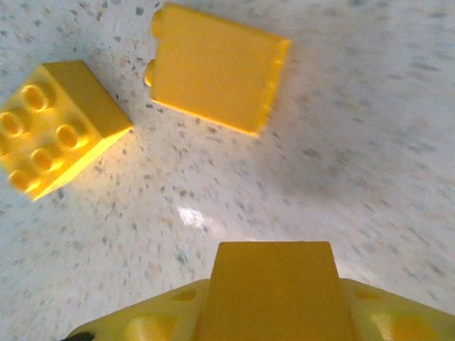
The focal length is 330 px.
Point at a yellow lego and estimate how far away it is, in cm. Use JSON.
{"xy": [61, 120], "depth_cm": 11.4}
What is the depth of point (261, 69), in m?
0.100
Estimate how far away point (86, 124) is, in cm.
11.3
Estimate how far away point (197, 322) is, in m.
0.068
